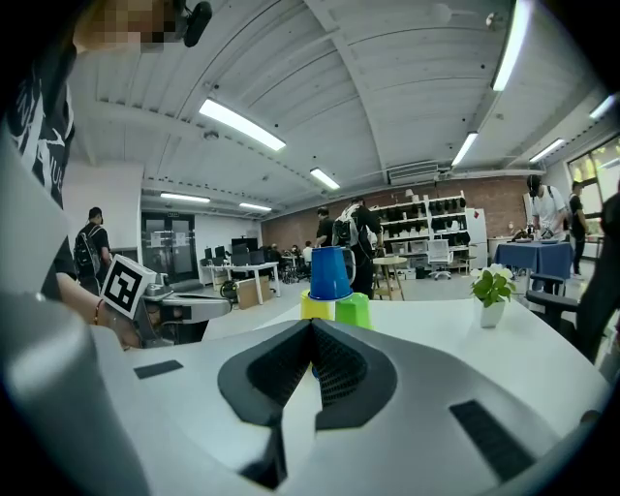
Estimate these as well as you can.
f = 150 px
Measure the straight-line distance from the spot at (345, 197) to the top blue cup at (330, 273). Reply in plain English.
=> 4.95 metres or so.
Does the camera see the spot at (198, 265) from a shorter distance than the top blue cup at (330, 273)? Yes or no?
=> No
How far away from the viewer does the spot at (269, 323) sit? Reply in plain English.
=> It's about 0.46 metres away.
